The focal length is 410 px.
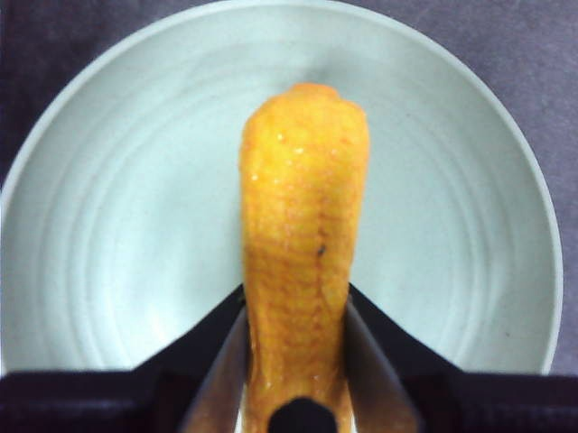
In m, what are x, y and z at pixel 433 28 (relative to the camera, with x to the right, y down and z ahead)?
(0.058, -0.079, 0.173)

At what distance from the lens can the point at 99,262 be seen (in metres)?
0.150

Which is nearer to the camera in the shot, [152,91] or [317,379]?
[317,379]

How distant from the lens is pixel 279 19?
0.141 m

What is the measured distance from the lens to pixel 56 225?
0.141m

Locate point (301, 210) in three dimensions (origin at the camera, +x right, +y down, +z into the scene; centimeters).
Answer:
(0.1, -0.1, 10.2)

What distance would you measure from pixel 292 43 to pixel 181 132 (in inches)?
2.05

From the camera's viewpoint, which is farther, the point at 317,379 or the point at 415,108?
the point at 415,108

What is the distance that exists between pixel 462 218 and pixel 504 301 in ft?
0.122

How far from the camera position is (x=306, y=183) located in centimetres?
10.2

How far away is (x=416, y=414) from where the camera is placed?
73mm

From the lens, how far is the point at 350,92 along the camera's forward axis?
159 millimetres

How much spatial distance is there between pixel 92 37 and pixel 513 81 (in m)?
0.173

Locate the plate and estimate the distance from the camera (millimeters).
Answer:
(82, 298), 148 millimeters

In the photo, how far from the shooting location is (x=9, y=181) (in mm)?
127

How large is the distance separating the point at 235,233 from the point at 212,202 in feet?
0.048

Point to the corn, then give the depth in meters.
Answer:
(305, 234), 0.103 meters

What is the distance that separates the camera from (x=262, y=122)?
107 mm
